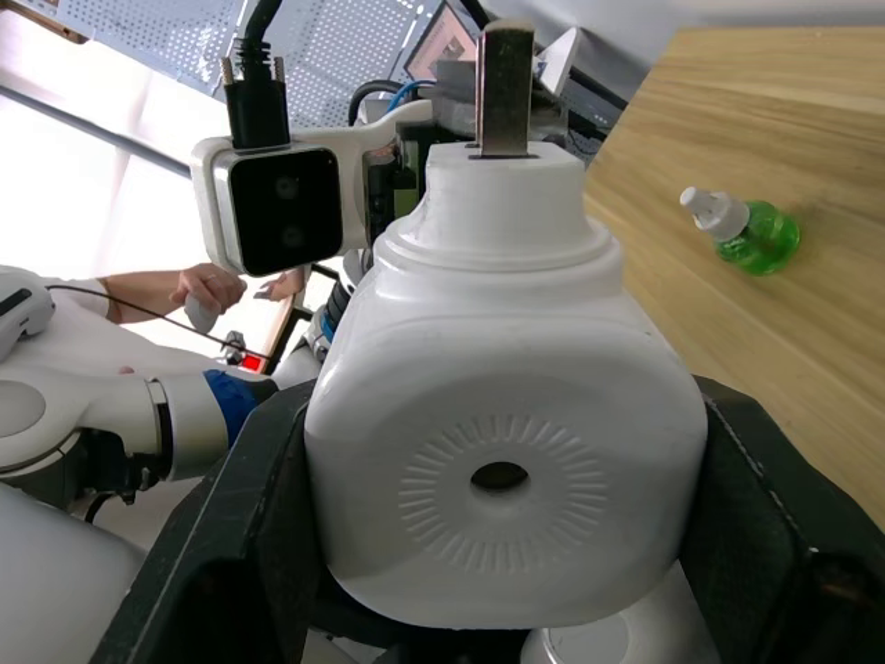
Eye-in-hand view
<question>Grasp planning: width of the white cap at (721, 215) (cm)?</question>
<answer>Roughly 2.9 cm.</answer>
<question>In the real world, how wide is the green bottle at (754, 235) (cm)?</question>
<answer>Around 4.2 cm across.</answer>
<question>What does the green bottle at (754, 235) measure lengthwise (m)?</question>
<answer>Probably 0.088 m.</answer>
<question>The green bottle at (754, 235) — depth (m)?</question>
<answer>0.376 m or so.</answer>
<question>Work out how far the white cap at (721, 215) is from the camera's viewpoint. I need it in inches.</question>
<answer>About 14.6 in from the camera.</answer>
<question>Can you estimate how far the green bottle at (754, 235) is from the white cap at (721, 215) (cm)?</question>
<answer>3.0 cm or so.</answer>
